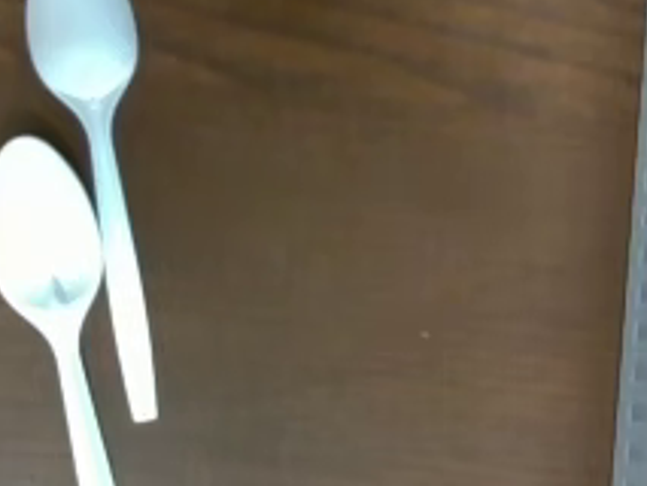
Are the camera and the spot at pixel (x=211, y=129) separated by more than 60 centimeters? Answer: No
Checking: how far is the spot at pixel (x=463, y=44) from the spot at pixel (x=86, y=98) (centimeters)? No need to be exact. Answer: 14
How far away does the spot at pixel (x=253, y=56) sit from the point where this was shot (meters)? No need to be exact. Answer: 0.35
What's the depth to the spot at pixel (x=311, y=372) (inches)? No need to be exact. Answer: 13
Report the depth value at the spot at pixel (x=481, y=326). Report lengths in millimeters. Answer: 354
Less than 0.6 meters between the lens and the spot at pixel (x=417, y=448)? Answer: Yes
